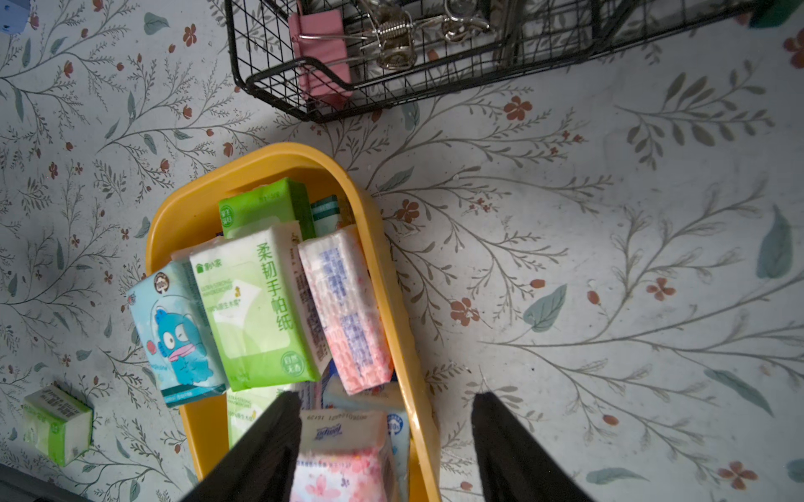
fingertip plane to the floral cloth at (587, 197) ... 11 cm.
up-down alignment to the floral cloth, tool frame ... Up by 4 cm.
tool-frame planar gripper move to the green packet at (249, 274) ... Left by 7 cm, then up by 1 cm.
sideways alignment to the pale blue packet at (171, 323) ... Left by 12 cm.
